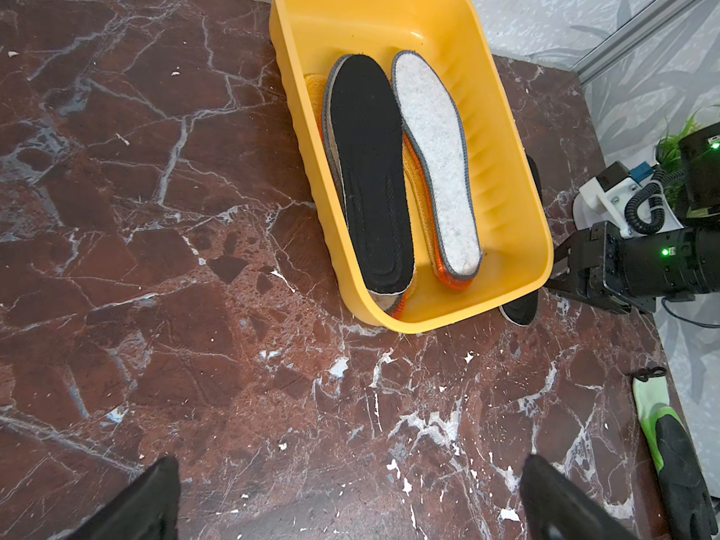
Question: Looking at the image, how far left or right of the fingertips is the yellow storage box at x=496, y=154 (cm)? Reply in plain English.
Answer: The lateral move that lines the hand up with the yellow storage box at x=496, y=154 is 17.1cm to the right.

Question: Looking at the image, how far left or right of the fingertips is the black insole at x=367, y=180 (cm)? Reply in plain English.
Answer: The lateral move that lines the hand up with the black insole at x=367, y=180 is 1.4cm to the right.

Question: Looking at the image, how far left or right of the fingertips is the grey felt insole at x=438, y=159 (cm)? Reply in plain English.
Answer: The lateral move that lines the hand up with the grey felt insole at x=438, y=159 is 9.6cm to the right.

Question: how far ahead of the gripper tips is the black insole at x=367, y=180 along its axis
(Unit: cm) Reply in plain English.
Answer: The black insole at x=367, y=180 lies ahead of the gripper tips, along the gripper axis, by 26.8cm.

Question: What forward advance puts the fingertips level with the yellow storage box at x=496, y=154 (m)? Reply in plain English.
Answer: The along-axis distance from the fingertips to the yellow storage box at x=496, y=154 works out to 0.361m.

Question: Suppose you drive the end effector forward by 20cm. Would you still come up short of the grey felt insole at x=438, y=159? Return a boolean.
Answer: true

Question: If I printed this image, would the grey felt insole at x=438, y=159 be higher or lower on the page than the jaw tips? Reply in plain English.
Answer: In the image, the grey felt insole at x=438, y=159 appears higher than the jaw tips.

